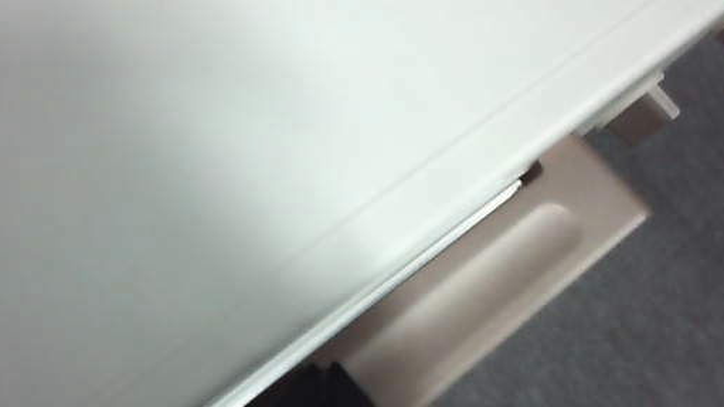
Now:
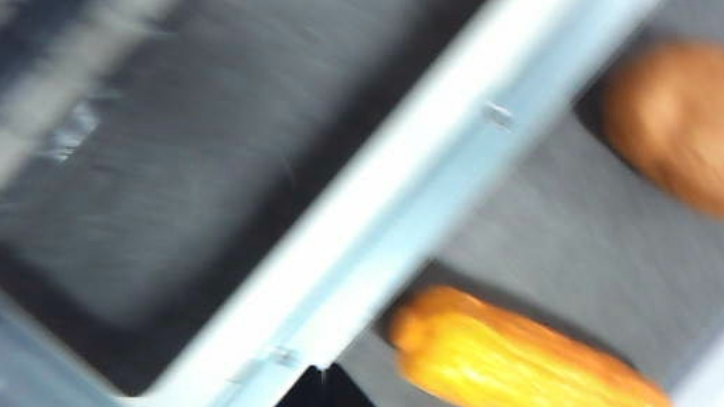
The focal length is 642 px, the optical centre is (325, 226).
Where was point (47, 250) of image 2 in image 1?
out of view
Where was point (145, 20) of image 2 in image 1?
hidden
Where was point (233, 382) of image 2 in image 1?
out of view
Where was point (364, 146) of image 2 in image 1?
out of view
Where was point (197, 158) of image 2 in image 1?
out of view
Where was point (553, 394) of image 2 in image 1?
out of view
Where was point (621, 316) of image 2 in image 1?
out of view
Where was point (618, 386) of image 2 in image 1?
out of view
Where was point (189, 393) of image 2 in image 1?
out of view
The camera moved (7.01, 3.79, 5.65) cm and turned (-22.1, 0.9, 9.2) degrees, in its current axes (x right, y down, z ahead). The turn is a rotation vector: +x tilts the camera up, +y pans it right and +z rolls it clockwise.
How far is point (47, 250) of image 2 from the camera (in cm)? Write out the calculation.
Same point in image 1: out of view, so can't triangulate
Depth by eye ~ 27.0 cm
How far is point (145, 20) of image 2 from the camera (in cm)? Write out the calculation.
Same point in image 1: hidden, so can't triangulate
Depth by eye ~ 26.6 cm
